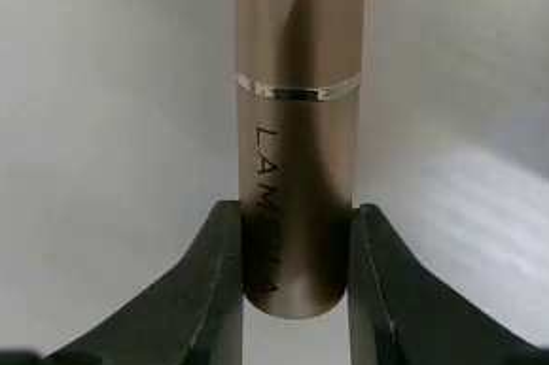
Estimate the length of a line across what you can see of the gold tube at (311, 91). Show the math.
Real size ≈ 2.0 cm
Edge pixels: (237, 89), (358, 93)
Size in pixels = √((358 - 237)² + (93 - 89)²) = 121 px
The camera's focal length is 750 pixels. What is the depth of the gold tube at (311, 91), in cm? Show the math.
Distance = focal length · real size / size in pixels = 750 · 2.0 / 121 = 12.4 cm
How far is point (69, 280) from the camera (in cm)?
17.9
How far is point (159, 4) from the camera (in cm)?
14.7
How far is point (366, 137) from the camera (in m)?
0.153
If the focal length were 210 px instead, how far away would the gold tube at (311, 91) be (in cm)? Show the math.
Distance = focal length · real size / size in pixels = 210 · 2.0 / 121 = 3.5 cm
